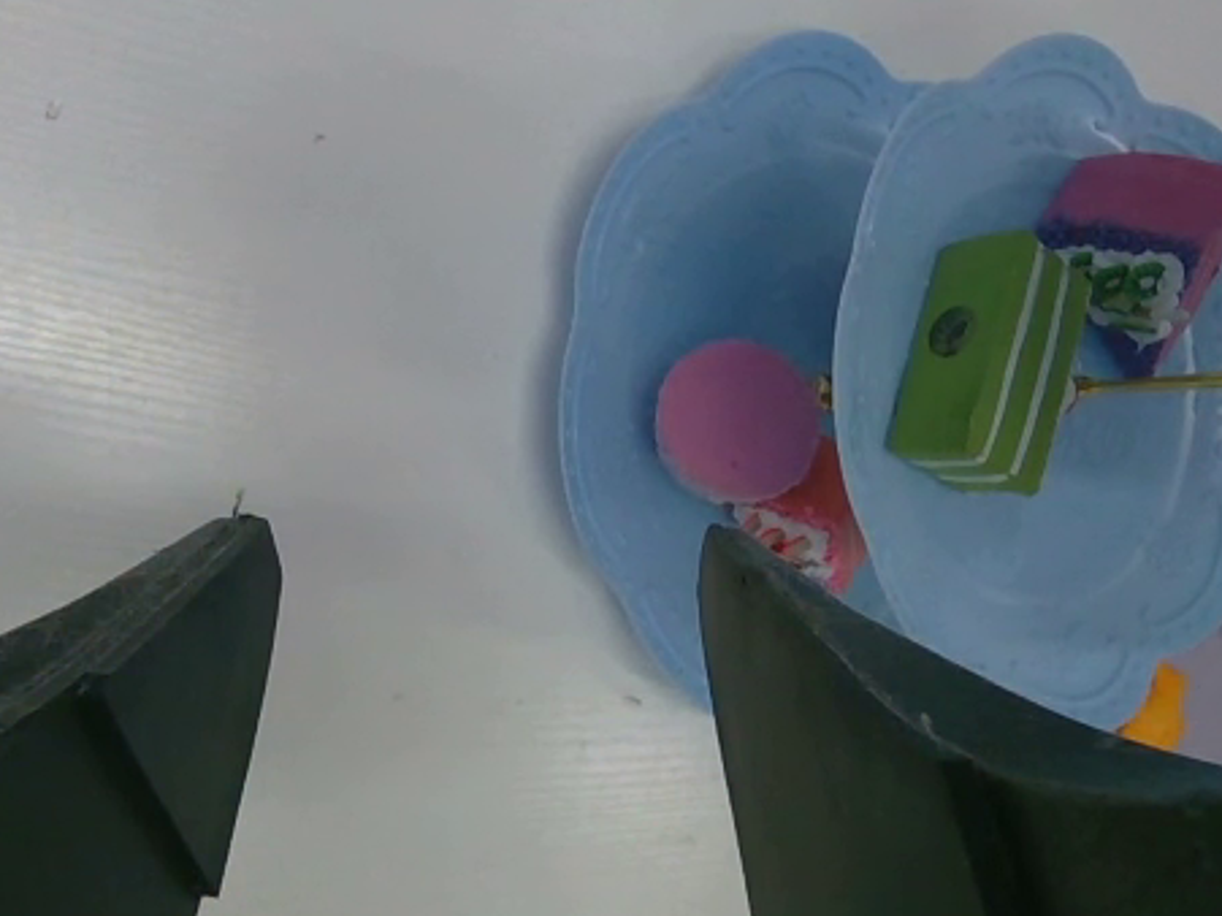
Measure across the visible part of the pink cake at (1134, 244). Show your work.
True size ≈ 4.8 cm
Opposite edges: (1054, 202), (1209, 285)
Size in pixels = √((1209 - 1054)² + (285 - 202)²) = 176 px
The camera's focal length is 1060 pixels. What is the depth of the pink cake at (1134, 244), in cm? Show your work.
Distance = focal length · true size / size in pixels = 1060 · 4.8 / 176 = 28.9 cm
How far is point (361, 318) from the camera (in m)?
0.333
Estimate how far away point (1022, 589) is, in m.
0.315
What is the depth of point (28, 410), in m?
0.291
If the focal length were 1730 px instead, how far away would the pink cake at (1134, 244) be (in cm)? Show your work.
Distance = focal length · true size / size in pixels = 1730 · 4.8 / 176 = 47.2 cm
